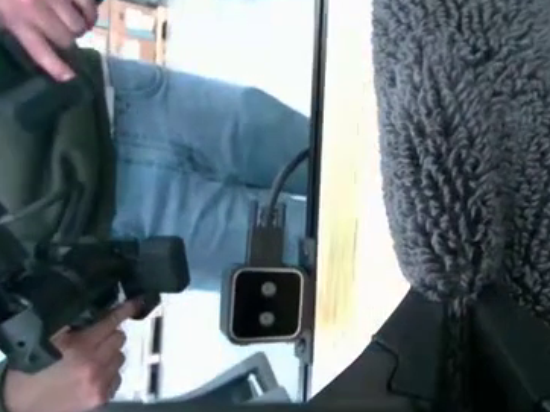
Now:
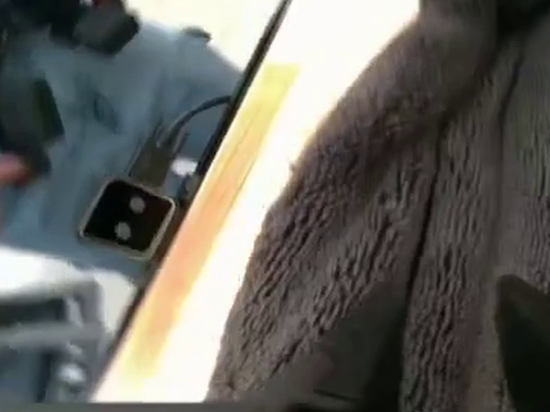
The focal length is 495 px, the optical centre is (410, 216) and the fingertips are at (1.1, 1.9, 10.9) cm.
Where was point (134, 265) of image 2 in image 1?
[291, 342]
